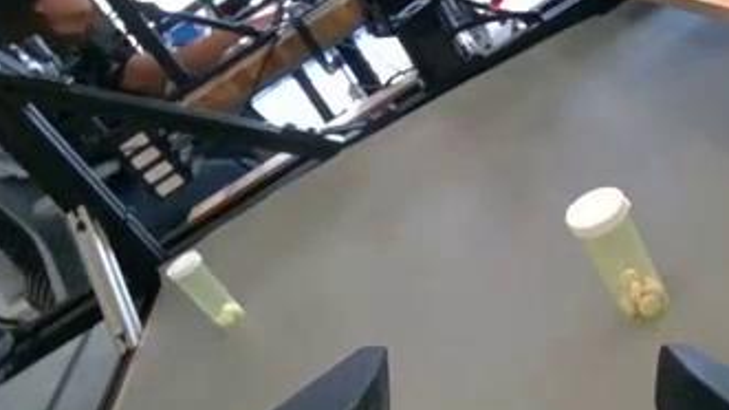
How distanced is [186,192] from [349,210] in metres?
0.263

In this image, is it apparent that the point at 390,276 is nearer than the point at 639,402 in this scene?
No

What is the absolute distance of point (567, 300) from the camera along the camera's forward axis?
1.124ft

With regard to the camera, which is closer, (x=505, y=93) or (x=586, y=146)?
(x=586, y=146)

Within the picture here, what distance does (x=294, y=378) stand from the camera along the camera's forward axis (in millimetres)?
437

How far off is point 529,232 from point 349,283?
13.8cm

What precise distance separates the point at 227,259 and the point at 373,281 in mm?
231

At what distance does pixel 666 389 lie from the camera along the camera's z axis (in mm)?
95

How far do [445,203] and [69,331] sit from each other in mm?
461

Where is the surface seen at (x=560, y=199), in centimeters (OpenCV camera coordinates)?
(11.8, -0.4, 42.6)

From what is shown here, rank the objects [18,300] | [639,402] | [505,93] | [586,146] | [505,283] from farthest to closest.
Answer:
[18,300], [505,93], [586,146], [505,283], [639,402]

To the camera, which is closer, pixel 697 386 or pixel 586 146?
pixel 697 386

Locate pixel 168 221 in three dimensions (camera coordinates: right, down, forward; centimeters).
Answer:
(-19.9, 1.9, 78.2)

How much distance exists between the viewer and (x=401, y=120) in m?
0.708

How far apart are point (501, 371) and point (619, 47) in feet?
1.102

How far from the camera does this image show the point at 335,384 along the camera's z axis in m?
0.091

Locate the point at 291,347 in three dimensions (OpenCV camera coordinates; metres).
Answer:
(-0.045, 0.091, 0.468)

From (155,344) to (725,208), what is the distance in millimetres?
456

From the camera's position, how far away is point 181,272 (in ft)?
1.821

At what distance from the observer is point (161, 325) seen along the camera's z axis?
2.097ft

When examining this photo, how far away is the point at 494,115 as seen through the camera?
59.1 centimetres

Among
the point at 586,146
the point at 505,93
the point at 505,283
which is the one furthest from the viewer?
the point at 505,93

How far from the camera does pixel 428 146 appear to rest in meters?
0.613
